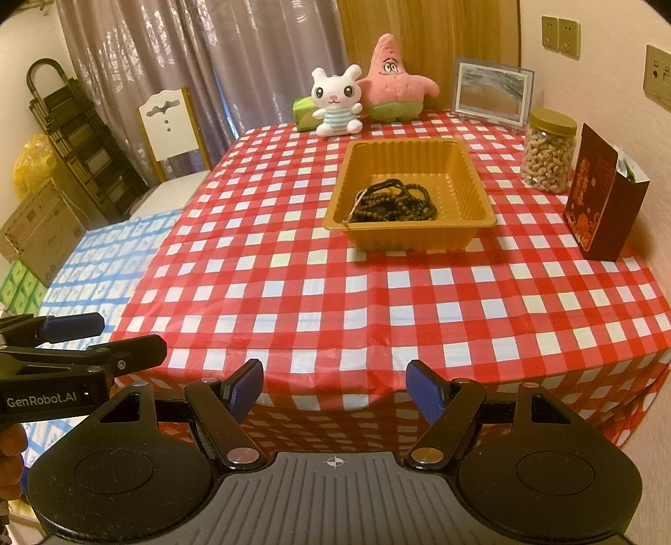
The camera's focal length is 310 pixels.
Query: Compare the point at (242,104) with the point at (521,240): which one is closer to the camera? Reply in plain English.
Result: The nearer to the camera, of the point at (242,104) and the point at (521,240), is the point at (521,240).
Query: So which is further, the point at (459,413) or the point at (123,138)? Reply in plain English.
Result: Comparing the point at (459,413) with the point at (123,138), the object at greater depth is the point at (123,138).
Query: Could you estimate how far the point at (397,344) is from the camera? Reply in plain English.
Result: In this image, the depth of the point at (397,344) is roughly 32.1 centimeters.
Query: Distance, the point at (89,212) to the point at (123,138)? Reply in plain English.
Result: The estimated distance from the point at (123,138) to the point at (89,212) is 62.1 centimeters.
